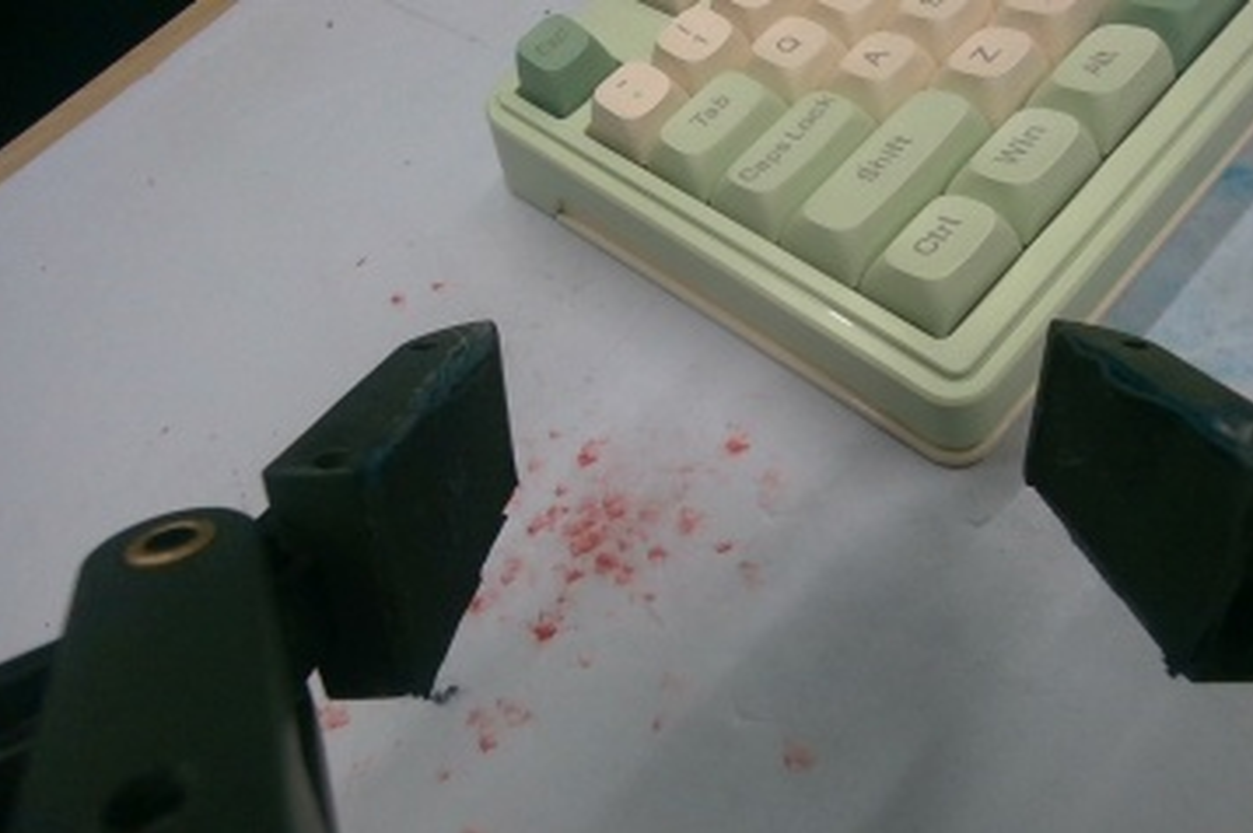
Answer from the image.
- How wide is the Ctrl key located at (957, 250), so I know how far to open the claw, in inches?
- 0.9 in
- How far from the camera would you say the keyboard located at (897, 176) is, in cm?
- 13.2 cm
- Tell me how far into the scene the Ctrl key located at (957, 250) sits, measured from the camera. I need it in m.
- 0.123 m
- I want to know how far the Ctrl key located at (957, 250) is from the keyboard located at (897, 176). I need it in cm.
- 1.9 cm
